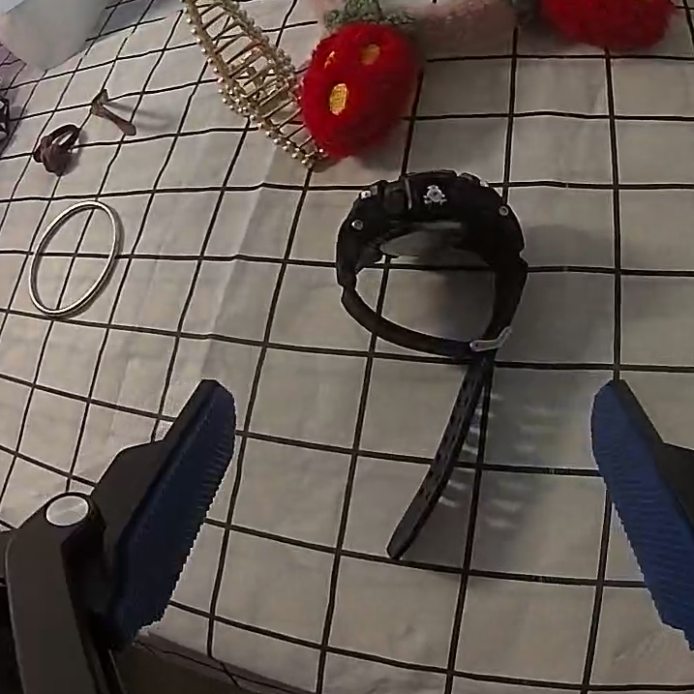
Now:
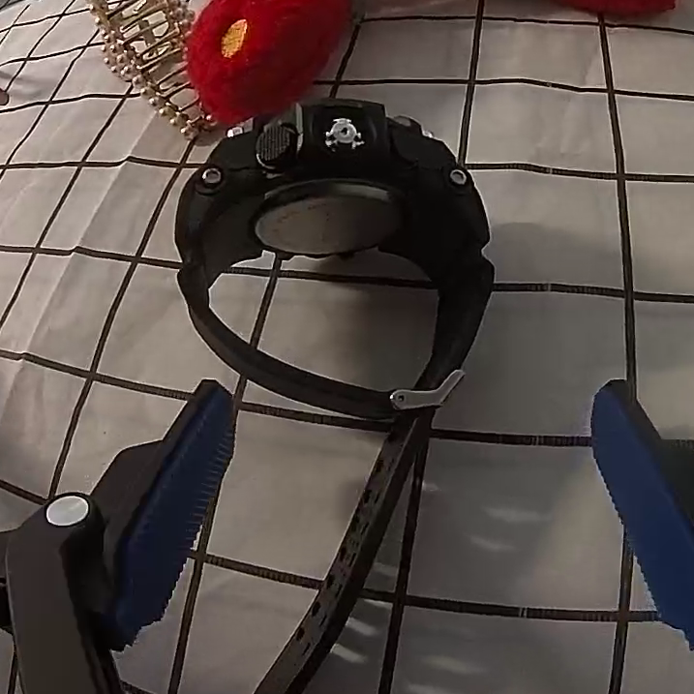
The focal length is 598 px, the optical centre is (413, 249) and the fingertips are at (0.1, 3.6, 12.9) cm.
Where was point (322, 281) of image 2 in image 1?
[418, 269]
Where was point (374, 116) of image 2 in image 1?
[452, 183]
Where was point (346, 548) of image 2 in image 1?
[446, 437]
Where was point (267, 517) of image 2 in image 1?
[398, 422]
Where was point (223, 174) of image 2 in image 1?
[364, 223]
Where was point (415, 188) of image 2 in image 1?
[477, 219]
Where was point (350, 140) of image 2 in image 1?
[439, 199]
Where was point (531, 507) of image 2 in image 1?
[557, 407]
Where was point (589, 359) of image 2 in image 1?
[594, 315]
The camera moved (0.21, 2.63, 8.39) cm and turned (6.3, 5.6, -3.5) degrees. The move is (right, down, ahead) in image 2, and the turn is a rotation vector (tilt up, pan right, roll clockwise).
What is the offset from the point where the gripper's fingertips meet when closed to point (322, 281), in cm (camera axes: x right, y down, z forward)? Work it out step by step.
In image 1: (418, 269)
Lens distortion: small
Corrected for the turn = (418, 269) rotated by (-6.3, -5.6, 3.5) degrees = (356, 334)
Parallax in y = 334 − 281 = 53 px
Pixels from centre = 334 − 249 = 85 px
Depth = (focal length × move down − pixels from centre × move ahead) / parallax = (598 × 2.63 − 85 × 8.39) / 53 = (1572.74 − 713.15) / 53 = 859.59 / 53 = 16.2 cm
Right of the camera = (x − centre x) × depth / focal length = (322 − 413) × 16.2 / 598 = -2.5 cm
Down from the camera = (y − centre y) × depth / focal length = (281 − 249) × 16.2 / 598 = 0.9 cm
Offset = (right, down, depth) − fingertips = (-2.5, 0.9, 16.2) − (0.1, 3.6, 12.9) = (-2.6, -2.7, 3.3) cm
Between the fingers? no
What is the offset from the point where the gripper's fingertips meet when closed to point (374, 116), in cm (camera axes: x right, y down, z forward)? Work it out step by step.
In image 1: (452, 183)
Lens distortion: small
Corrected for the turn = (452, 183) rotated by (-6.3, -5.6, 3.5) degrees = (395, 250)
Parallax in y = 250 − 116 = 134 px
Pixels from centre = 250 − 249 = 1 px
Depth = (focal length × move down − pixels from centre × move ahead) / parallax = (598 × 2.63 − 1 × 8.39) / 134 = (1572.74 − 8.39) / 134 = 1564.35 / 134 = 11.7 cm
Right of the camera = (x − centre x) × depth / focal length = (374 − 413) × 11.7 / 598 = -0.8 cm
Down from the camera = (y − centre y) × depth / focal length = (116 − 249) × 11.7 / 598 = -2.6 cm
Offset = (right, down, depth) − fingertips = (-0.8, -2.6, 11.7) − (0.1, 3.6, 12.9) = (-0.9, -6.2, -1.2) cm
Between the fingers? no
